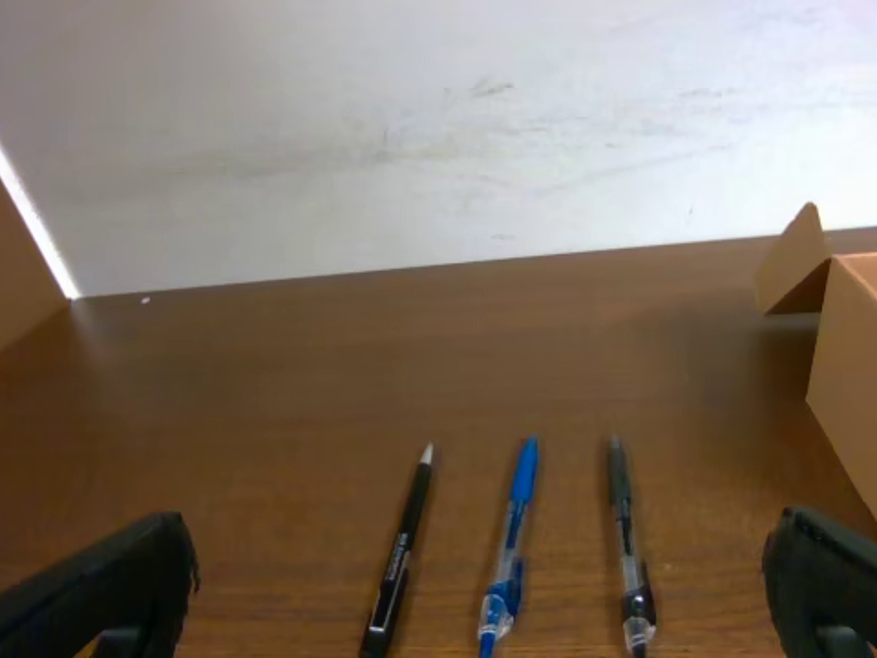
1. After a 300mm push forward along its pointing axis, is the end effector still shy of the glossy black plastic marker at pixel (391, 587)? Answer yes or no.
No.
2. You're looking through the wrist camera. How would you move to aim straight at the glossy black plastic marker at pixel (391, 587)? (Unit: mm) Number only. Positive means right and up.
[-46, -165]
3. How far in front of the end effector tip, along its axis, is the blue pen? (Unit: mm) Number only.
118
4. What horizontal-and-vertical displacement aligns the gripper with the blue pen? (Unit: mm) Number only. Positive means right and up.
[6, -158]
